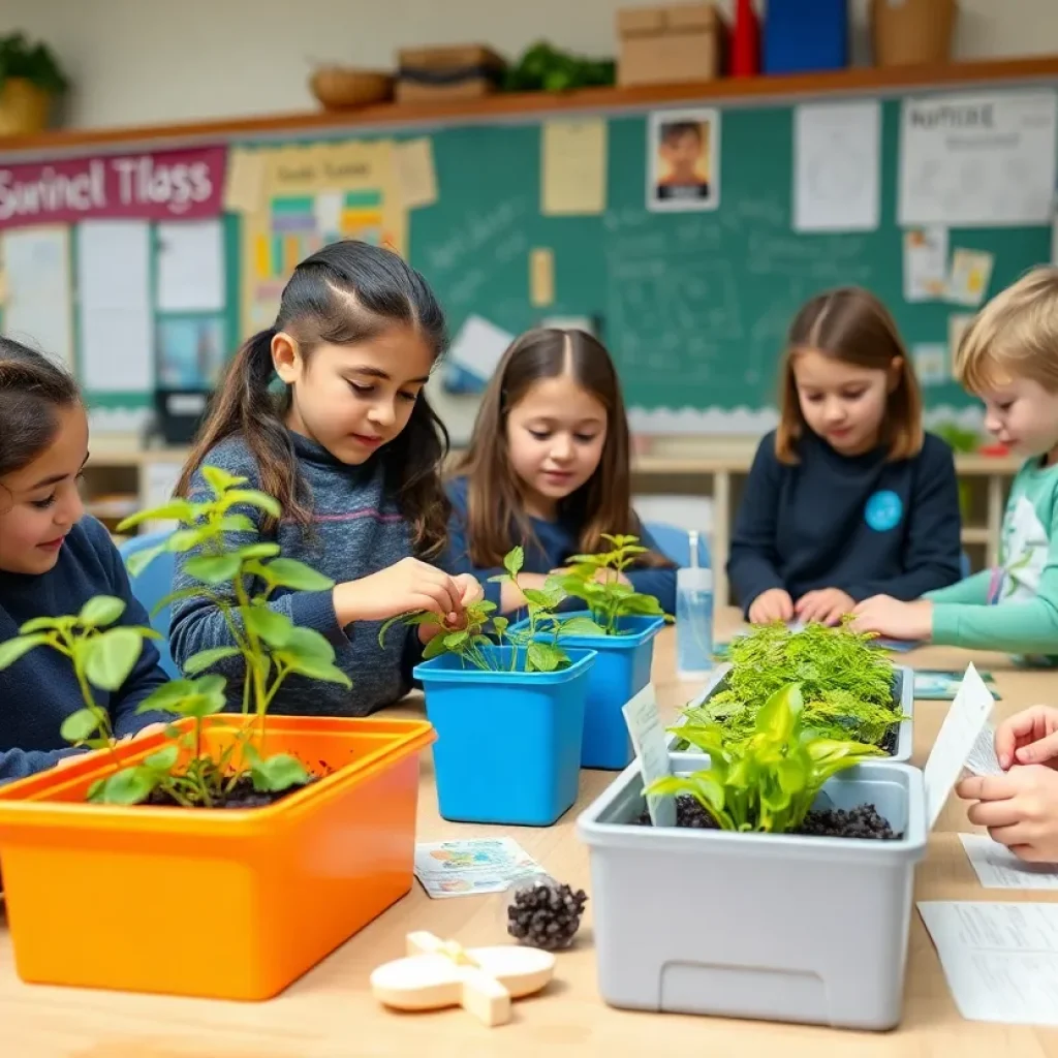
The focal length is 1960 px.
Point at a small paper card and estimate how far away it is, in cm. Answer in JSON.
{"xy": [957, 742], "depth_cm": 136.9}
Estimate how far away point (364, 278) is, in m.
1.884
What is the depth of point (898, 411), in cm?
280.3
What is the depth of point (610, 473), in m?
2.533
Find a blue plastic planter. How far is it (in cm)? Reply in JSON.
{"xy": [505, 738], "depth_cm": 153.9}
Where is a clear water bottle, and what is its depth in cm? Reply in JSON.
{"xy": [694, 617], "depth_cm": 209.8}
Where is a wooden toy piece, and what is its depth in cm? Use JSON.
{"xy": [460, 977], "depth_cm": 123.3}
